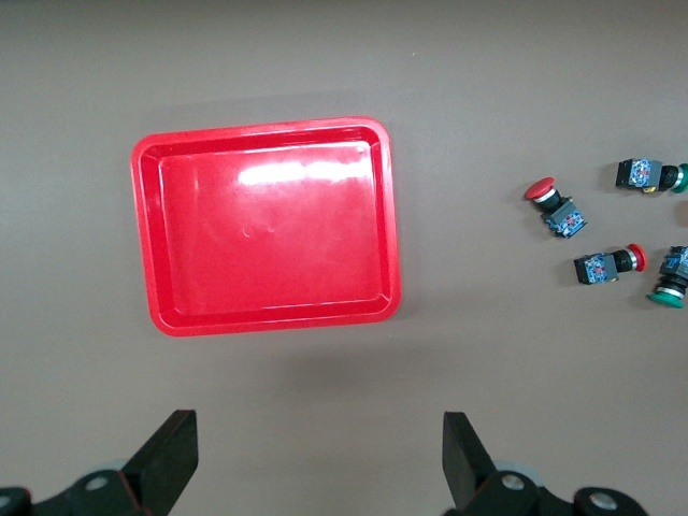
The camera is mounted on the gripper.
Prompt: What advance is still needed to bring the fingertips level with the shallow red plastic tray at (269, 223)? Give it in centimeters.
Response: Roughly 40.4 cm.

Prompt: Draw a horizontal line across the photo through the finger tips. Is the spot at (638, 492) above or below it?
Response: The spot at (638, 492) appears below the finger tips in the photo.

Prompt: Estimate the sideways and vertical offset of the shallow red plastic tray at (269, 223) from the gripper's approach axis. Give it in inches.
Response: The in-plane displacement from the gripper axis to the shallow red plastic tray at (269, 223) amounts to 3.8 in to the left and 3.2 in up.

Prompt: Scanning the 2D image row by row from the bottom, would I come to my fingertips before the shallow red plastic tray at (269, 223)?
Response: Yes.

